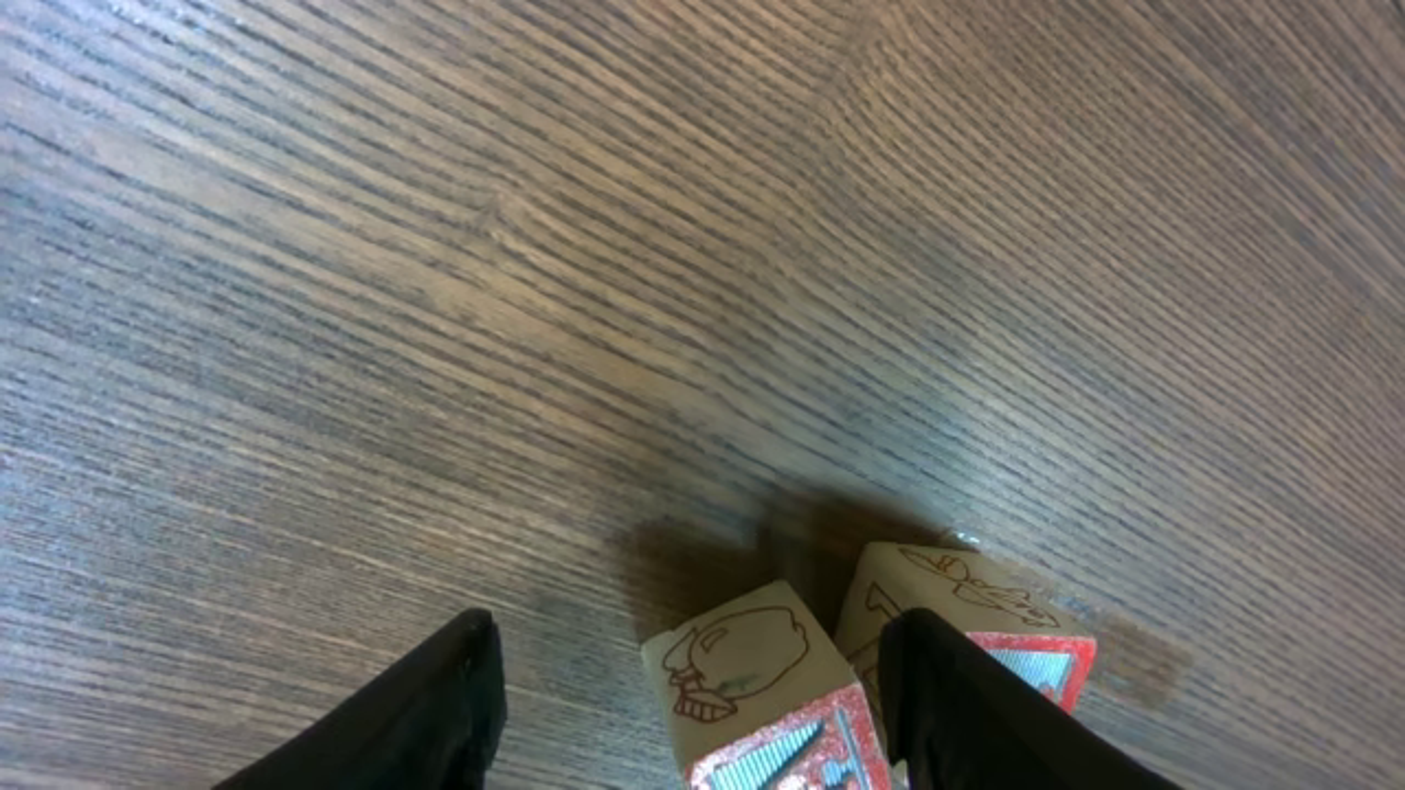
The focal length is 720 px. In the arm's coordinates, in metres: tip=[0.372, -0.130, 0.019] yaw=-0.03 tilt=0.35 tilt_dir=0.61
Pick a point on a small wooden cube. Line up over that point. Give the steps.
Small wooden cube: at (758, 690)
Where the gripper would land: (648, 545)
Gap right in the picture: about 0.011 m
Gap up in the picture: about -0.014 m
Picture right, in the arm's axes = (cos(yaw), sin(yaw)) = (cos(-0.03), sin(-0.03)) = (1.000, -0.030)
Picture up, in the arm's axes = (-sin(yaw), cos(yaw)) = (0.030, 1.000)
Move = gap right * picture right + gap up * picture up = 0.011 * (1.000, -0.030) + (-0.014) * (0.030, 1.000) = (0.011, -0.014) m
Goal = tip + move = (0.372, -0.130) + (0.011, -0.014) = (0.383, -0.144) m
Distance to move = sqrt(0.011^2 + (-0.014)^2) = 0.018 m
Lined up before moving (within 0.02 m)? 0.018 < 0.02, so yes
